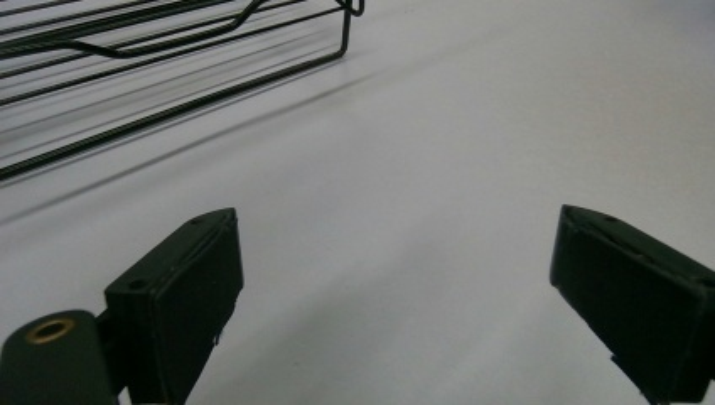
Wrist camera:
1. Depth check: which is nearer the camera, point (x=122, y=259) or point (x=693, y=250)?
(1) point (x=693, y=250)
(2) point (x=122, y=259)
(2) point (x=122, y=259)
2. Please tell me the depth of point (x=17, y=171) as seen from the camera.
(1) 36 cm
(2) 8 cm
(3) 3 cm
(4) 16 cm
(4) 16 cm
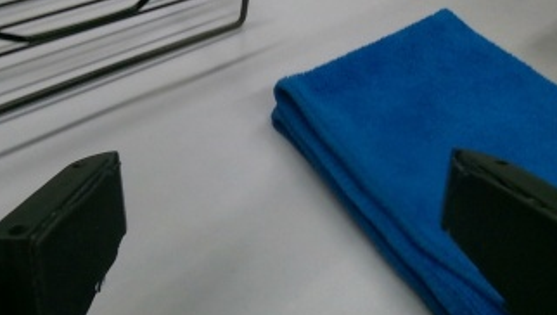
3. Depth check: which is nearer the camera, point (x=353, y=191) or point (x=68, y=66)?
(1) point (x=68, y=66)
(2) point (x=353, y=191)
(2) point (x=353, y=191)
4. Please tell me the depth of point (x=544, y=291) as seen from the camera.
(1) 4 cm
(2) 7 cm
(2) 7 cm
